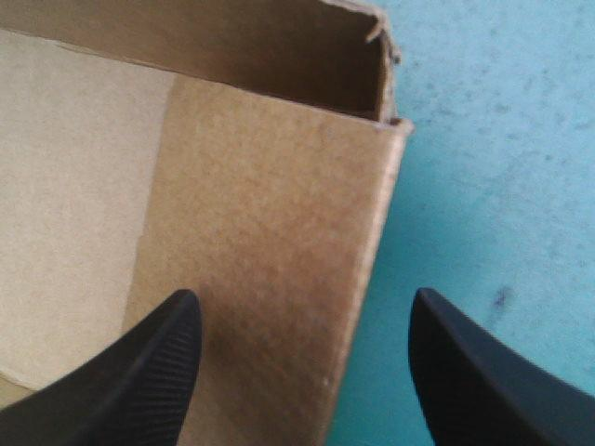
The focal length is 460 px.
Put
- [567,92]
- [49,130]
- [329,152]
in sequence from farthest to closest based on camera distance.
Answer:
[49,130] > [567,92] > [329,152]

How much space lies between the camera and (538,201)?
0.595ft

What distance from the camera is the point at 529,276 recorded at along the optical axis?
0.607ft

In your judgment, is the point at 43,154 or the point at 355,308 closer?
the point at 355,308

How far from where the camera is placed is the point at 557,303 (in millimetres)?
184

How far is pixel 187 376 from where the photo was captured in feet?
0.361

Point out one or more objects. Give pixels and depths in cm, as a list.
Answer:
- brown cut-cardboard box [271, 186]: 11.1 cm

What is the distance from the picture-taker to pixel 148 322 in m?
0.099

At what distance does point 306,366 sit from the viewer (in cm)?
9.8

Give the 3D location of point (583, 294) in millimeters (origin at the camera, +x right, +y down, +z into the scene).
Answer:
(112, 36, 181)

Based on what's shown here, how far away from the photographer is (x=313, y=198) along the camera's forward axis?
98 millimetres

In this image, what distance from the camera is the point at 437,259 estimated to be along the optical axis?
0.632 feet

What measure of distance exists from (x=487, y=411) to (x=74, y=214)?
206 millimetres

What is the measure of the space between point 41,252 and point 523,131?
8.99 inches

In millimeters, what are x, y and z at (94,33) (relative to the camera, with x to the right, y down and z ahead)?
(-77, -64, 176)

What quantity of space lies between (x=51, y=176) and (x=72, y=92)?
0.042 metres

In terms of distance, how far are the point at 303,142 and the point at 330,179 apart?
0.013 meters

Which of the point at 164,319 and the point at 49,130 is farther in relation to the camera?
the point at 49,130
